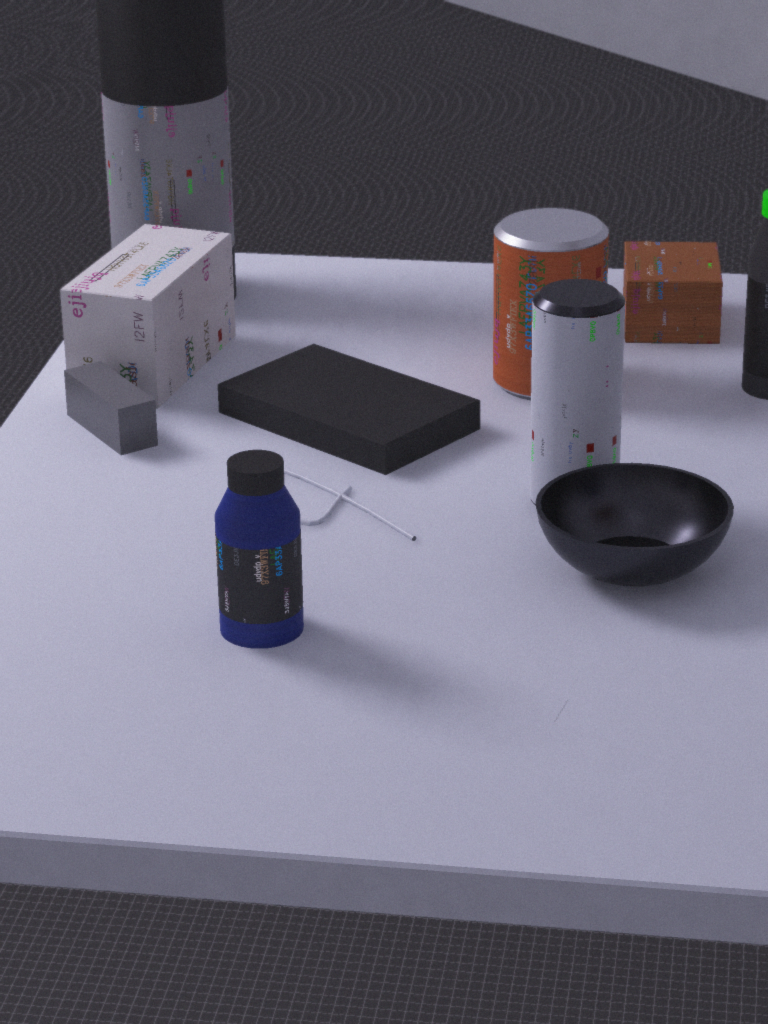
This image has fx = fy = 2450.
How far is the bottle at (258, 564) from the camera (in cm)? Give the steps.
True size ≈ 10.7 cm
Edge pixels: (254, 450), (262, 648)
Apparent size = √((262 − 254)² + (648 − 450)²) = 198 px
Depth = focal length × true size / apparent size = 2450 × 10.7 / 198 = 132.4 cm
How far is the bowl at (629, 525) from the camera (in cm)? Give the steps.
True size ≈ 10.4 cm
Edge pixels: (540, 525), (730, 525)
Apparent size = 730 − 540 = 190 px
Depth = focal length × true size / apparent size = 2450 × 10.4 / 190 = 134.1 cm
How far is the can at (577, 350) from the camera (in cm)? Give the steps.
True size ≈ 11.0 cm
Edge pixels: (576, 469), (579, 279)
Apparent size = √((579 − 576)² + (469 − 279)²) = 190 px
Depth = focal length × true size / apparent size = 2450 × 11.0 / 190 = 141.8 cm
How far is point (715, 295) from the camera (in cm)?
166.7
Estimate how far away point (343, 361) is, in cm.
161.0
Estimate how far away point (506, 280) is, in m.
1.573
